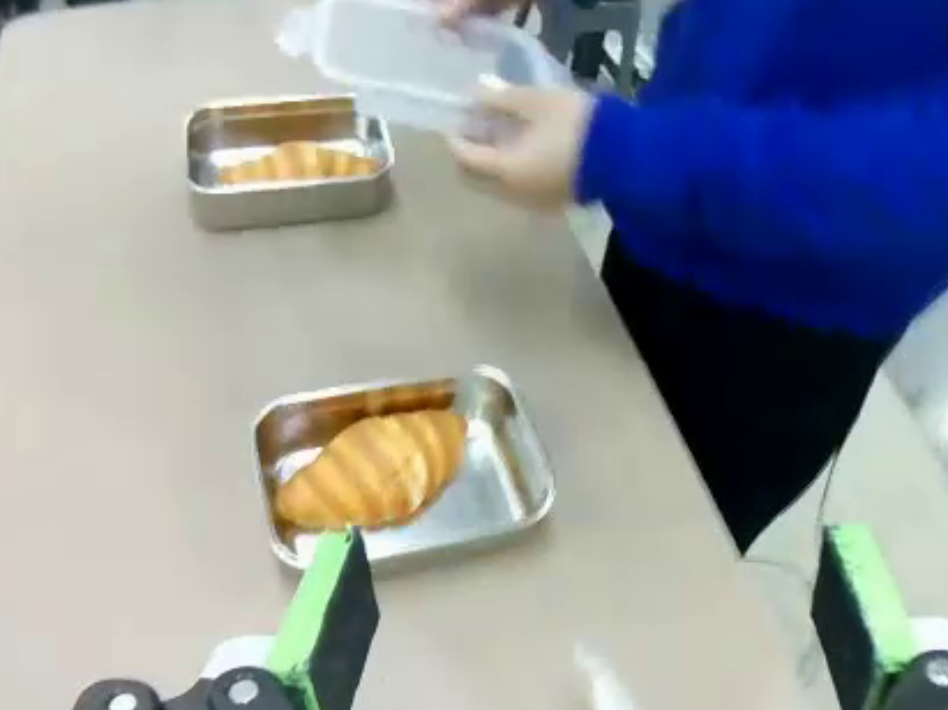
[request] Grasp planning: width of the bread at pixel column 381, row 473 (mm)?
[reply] 72
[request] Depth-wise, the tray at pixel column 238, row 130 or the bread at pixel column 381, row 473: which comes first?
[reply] bread
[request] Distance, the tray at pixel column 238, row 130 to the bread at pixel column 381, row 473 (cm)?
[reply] 40.1
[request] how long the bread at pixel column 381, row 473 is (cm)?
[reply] 12.4
